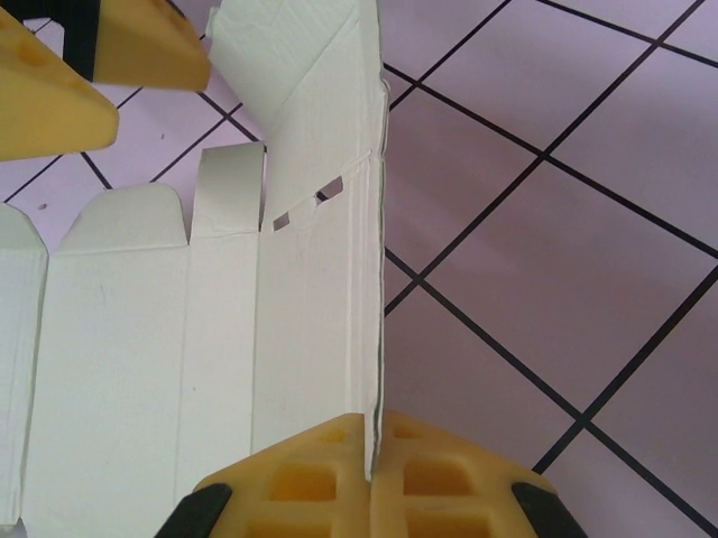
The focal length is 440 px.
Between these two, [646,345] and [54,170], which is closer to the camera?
[646,345]

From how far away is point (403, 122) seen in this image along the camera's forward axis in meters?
0.282

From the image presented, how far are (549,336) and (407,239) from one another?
89 millimetres

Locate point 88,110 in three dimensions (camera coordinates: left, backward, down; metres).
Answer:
(0.086, -0.139, -0.052)

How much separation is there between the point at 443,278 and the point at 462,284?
0.010m

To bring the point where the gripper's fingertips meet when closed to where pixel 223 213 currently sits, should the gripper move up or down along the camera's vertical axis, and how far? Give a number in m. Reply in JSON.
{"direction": "up", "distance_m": 0.062}

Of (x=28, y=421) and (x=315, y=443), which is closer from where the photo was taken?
(x=315, y=443)

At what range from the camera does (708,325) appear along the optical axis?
0.628 ft

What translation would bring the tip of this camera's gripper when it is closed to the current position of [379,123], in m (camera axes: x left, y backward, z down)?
(-0.003, -0.016, -0.071)

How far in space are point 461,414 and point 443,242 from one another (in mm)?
90

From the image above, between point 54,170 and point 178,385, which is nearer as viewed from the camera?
point 178,385

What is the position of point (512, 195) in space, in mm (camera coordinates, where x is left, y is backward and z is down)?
(-84, -241, -43)

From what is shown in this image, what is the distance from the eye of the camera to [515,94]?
26.8cm

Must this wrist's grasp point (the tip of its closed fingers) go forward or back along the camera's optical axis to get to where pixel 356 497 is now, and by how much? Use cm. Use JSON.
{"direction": "back", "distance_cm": 3.3}

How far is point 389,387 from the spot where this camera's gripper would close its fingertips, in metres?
0.126

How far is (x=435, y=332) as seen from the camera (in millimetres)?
222

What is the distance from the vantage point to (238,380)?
188 millimetres

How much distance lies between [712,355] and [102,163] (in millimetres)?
403

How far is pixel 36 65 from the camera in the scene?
0.422ft

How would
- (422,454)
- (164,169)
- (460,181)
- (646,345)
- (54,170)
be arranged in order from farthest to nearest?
(54,170) > (164,169) > (460,181) > (646,345) > (422,454)

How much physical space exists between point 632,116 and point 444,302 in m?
0.148

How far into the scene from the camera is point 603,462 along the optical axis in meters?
0.181

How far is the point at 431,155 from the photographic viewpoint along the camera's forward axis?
0.873ft

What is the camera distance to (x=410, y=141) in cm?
27.4

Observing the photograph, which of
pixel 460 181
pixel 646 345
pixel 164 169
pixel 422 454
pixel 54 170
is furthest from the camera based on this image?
pixel 54 170

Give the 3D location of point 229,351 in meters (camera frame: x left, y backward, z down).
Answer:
(0.056, -0.192, 0.034)

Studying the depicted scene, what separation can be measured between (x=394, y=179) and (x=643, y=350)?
0.155 m
